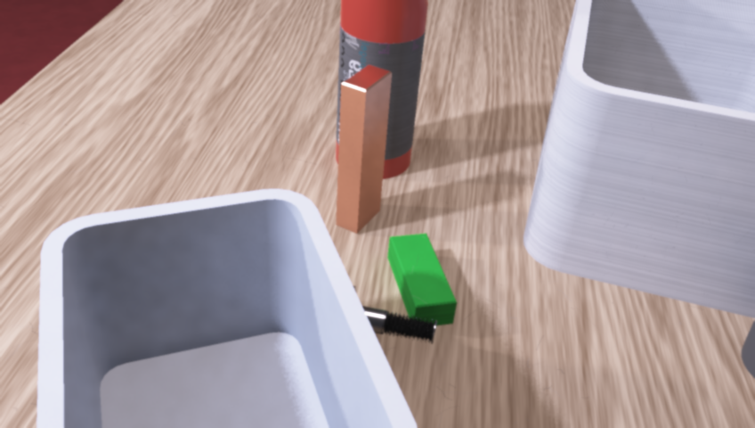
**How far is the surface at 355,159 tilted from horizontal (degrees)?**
90

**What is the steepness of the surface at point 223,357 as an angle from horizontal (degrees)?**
0

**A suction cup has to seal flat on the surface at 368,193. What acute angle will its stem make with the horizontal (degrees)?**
0

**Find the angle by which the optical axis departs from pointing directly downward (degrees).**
52

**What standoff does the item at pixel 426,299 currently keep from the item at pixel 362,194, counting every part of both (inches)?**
1.0

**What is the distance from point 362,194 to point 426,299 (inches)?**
3.1

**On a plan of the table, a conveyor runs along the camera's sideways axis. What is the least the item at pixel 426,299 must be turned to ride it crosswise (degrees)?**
16

